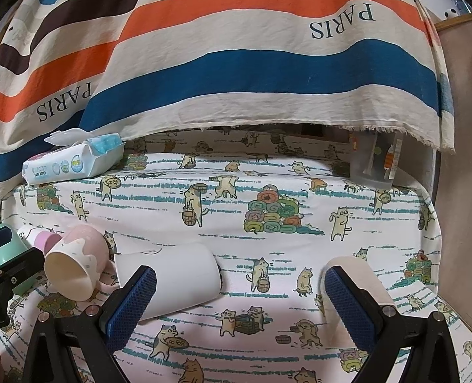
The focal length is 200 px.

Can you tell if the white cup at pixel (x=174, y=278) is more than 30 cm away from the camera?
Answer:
No.
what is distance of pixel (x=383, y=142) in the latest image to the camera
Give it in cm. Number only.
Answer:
21.5
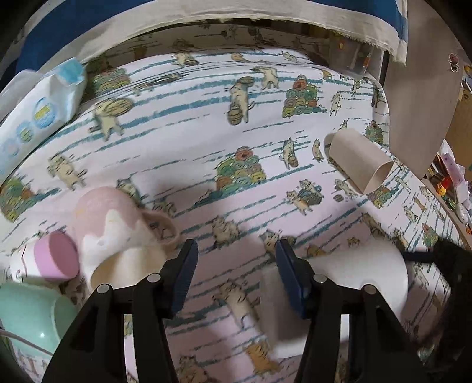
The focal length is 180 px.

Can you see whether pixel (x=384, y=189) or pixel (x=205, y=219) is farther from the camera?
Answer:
pixel (x=384, y=189)
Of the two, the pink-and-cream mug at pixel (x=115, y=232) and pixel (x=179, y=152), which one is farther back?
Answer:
pixel (x=179, y=152)
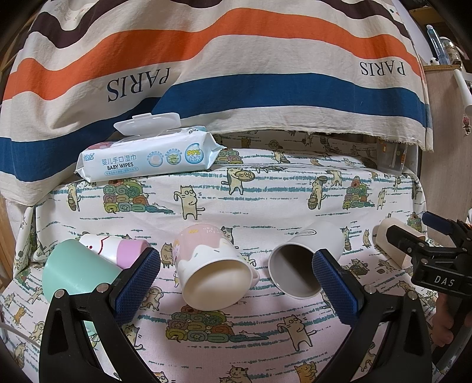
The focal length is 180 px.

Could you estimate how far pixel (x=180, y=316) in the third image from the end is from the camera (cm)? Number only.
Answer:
20.2
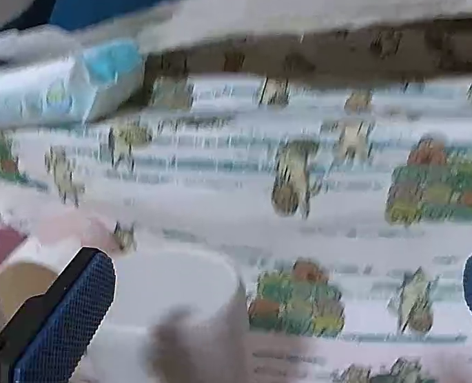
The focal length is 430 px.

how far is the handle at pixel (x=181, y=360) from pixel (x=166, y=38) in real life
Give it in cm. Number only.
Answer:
31.0
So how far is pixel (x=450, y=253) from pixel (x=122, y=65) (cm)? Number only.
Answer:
31.8
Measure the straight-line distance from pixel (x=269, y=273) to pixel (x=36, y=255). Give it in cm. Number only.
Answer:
17.2
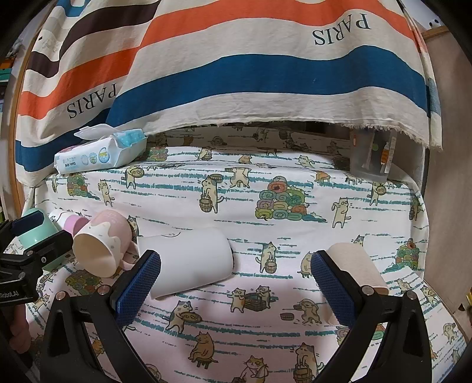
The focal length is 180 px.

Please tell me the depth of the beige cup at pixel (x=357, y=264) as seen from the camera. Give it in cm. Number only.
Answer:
17.4
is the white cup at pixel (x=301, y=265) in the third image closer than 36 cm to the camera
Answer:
Yes.
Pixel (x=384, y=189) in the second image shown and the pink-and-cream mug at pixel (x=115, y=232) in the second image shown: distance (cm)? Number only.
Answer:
39.6
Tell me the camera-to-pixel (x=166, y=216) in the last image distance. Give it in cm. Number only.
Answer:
26.6
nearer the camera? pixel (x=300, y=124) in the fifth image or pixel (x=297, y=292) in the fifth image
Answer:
pixel (x=297, y=292) in the fifth image
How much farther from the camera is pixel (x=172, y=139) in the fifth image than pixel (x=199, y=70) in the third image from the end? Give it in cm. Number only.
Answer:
14.0
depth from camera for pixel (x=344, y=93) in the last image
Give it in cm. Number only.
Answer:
20.1
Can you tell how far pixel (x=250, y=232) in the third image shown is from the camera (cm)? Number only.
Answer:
27.5
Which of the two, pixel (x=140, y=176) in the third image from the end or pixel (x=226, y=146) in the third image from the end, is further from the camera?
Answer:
pixel (x=226, y=146) in the third image from the end
